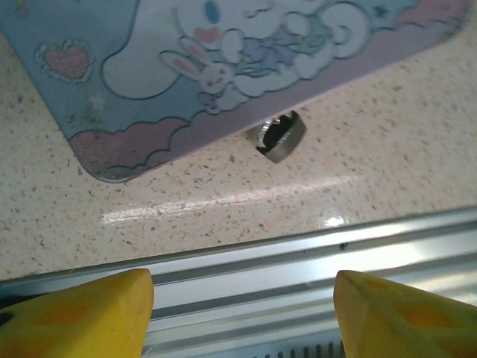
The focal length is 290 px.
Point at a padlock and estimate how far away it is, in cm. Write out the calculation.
Pixel: (279, 137)
Opposite edges: (258, 150), (303, 123)
Apparent size = √((303 − 258)² + (150 − 123)²) = 52 px
True size ≈ 3.2 cm
Depth = focal length × true size / apparent size = 290 × 3.2 / 52 = 17.8 cm
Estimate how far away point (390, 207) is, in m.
0.222
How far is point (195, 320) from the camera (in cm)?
22.6
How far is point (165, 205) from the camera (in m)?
0.201
